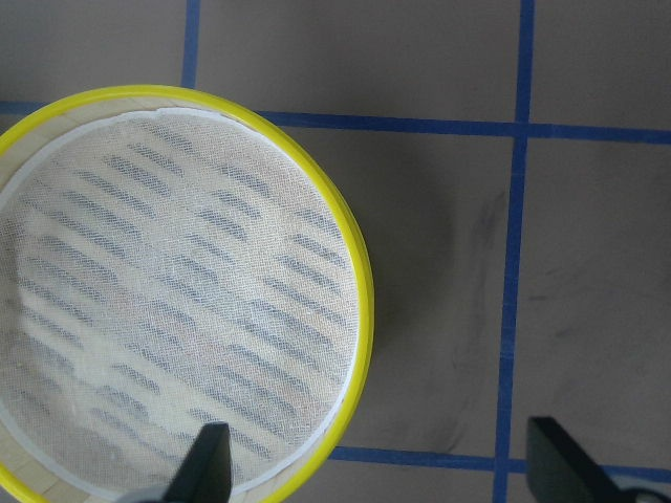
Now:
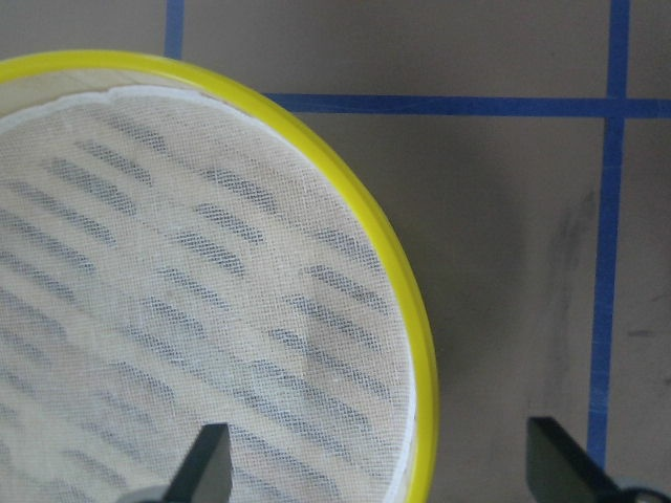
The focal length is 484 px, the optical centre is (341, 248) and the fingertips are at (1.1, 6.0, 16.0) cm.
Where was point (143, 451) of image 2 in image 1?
[171, 363]
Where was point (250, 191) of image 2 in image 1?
[251, 181]
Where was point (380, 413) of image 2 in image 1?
[339, 335]
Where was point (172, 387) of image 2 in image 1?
[194, 317]
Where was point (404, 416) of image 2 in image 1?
[354, 336]
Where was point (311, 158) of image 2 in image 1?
[295, 160]
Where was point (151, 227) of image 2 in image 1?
[182, 205]
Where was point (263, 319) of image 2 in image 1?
[259, 270]
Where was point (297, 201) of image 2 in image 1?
[284, 189]
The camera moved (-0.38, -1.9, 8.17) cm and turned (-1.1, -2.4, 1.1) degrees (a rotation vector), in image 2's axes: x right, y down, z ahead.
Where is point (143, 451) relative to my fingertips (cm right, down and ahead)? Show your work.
In image 1: (171, 363)
Lens distortion: small
Without the rotation = (171, 363) rotated by (1.1, 2.4, -1.1) degrees = (196, 355)
Shift in y = 355 − 451 = -96 px
Pixels from centre = 355 − 248 = 107 px
Depth = (focal length × move down − pixels from centre × move ahead) / shift = (484 × (-1.9) − 107 × 8.17) / (-96) = (-919.6 − 874.19) / (-96) = -1793.79 / (-96) = 18.7 cm
Right of the camera = (x − centre x) × depth / focal length = (143 − 341) × 18.7 / 484 = -7.6 cm
Down from the camera = (y − centre y) × depth / focal length = (451 − 248) × 18.7 / 484 = 7.8 cm
From the fingertips = (right, down, depth) − fingertips = (-7.6, 7.8, 18.7) − (1.1, 6.0, 16.0) = (-8.7, 1.8, 2.7) cm
Is that point where the fingertips would close? no
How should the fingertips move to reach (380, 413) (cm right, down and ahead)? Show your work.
In image 1: (339, 335)
Lens distortion: small
Without the rotation = (339, 335) rotated by (1.1, 2.4, -1.1) degrees = (361, 325)
Shift in y = 325 − 413 = -88 px
Pixels from centre = 325 − 248 = 77 px
Depth = (focal length × move down − pixels from centre × move ahead) / shift = (484 × (-1.9) − 77 × 8.17) / (-88) = (-919.6 − 629.09) / (-88) = -1548.69 / (-88) = 17.6 cm
Right of the camera = (x − centre x) × depth / focal length = (380 − 341) × 17.6 / 484 = 1.4 cm
Down from the camera = (y − centre y) × depth / focal length = (413 − 248) × 17.6 / 484 = 6.0 cm
From the fingertips = (right, down, depth) − fingertips = (1.4, 6.0, 17.6) − (1.1, 6.0, 16.0) = (0.3, 0.0, 1.6) cm
Is that point where the fingertips would close? no
